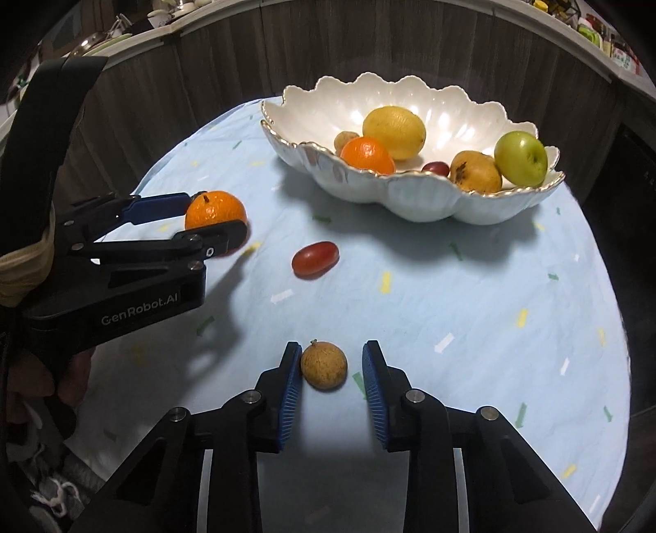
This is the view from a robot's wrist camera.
I want to know how far pixel [193, 409] is from the small brown longan-like fruit at [324, 365]. [centimeters] Answer: approx 7.5 centimetres
I want to know how far pixel [150, 155] is from pixel [364, 329]. [centimeters] Answer: approx 92.3 centimetres
I want to know how far pixel [304, 138] is from pixel [315, 93]. [centimeters] Answer: approx 8.4 centimetres
I want to know how far pixel [345, 224] is from pixel [166, 227]. [centimeters] Answer: approx 15.7 centimetres
Pixel [364, 329]: less than 30 centimetres from camera? Answer: Yes.
